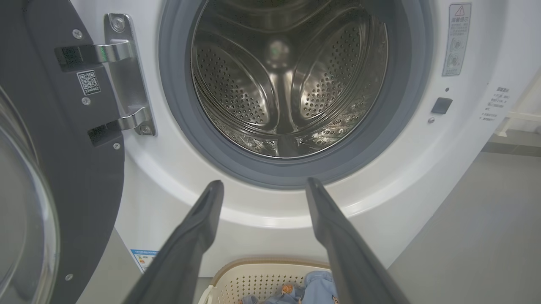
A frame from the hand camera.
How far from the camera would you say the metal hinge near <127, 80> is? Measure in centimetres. 22.4
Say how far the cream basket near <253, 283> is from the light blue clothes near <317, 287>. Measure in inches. 5.2
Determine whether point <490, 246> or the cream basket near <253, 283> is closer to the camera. cream basket near <253, 283>
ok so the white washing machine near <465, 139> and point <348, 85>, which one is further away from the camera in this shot point <348, 85>
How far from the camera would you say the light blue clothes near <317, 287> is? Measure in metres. 0.371
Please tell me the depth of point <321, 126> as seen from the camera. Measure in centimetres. 61.8
